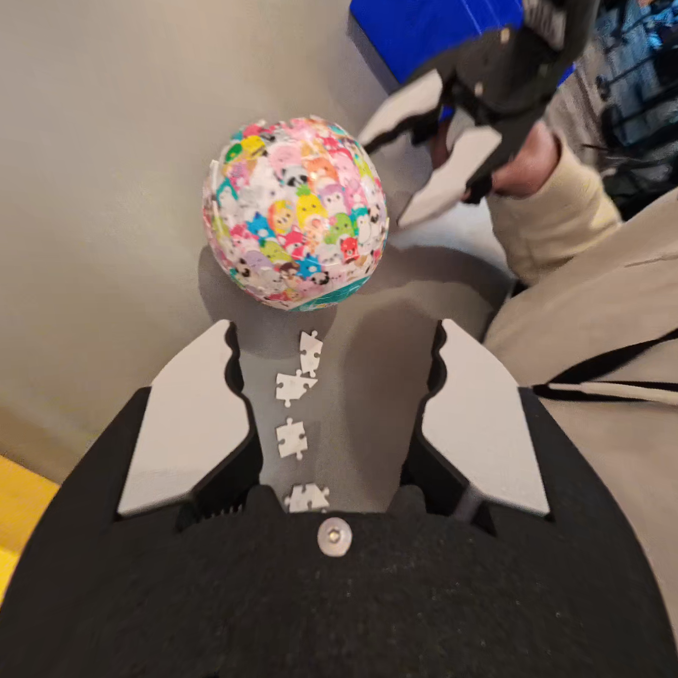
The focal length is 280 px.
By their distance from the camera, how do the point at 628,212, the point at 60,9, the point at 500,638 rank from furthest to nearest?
the point at 628,212
the point at 60,9
the point at 500,638

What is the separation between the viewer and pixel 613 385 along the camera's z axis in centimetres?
22.9

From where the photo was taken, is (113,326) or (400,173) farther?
(400,173)

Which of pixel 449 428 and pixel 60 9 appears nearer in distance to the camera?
pixel 449 428

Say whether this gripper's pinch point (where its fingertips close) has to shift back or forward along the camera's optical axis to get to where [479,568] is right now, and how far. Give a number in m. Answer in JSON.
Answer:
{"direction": "back", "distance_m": 0.098}

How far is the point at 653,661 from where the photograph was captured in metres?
0.040

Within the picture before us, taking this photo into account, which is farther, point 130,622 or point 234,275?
point 234,275

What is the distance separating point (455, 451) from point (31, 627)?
0.079 m

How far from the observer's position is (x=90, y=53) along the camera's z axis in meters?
0.211

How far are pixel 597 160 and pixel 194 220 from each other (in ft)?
11.889

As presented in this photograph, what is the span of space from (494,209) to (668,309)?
0.598 feet

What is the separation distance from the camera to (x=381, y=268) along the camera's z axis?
1.111 feet

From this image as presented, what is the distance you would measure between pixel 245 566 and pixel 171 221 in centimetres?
25.6

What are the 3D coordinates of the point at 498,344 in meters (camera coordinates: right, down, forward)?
(0.205, 0.007, 0.366)

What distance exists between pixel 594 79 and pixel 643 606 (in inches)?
165.69

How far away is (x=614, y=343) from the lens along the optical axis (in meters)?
0.253

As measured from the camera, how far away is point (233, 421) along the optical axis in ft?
0.244

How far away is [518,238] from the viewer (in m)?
0.341

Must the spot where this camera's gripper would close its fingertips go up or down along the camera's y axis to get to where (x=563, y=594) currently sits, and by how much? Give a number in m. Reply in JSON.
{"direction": "down", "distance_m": 0.051}

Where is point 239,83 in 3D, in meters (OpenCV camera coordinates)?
(-0.093, -0.239, 0.266)

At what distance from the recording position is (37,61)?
0.195 m

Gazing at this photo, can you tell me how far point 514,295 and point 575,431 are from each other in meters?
0.284

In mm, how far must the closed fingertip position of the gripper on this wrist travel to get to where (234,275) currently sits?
86

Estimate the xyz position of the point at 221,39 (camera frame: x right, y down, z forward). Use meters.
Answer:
(-0.108, -0.275, 0.261)

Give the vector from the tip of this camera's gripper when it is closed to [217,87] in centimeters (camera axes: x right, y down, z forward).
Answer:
(-10.8, -21.6, 11.3)

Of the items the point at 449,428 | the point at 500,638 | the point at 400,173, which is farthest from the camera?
the point at 400,173

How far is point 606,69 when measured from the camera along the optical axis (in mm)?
2759
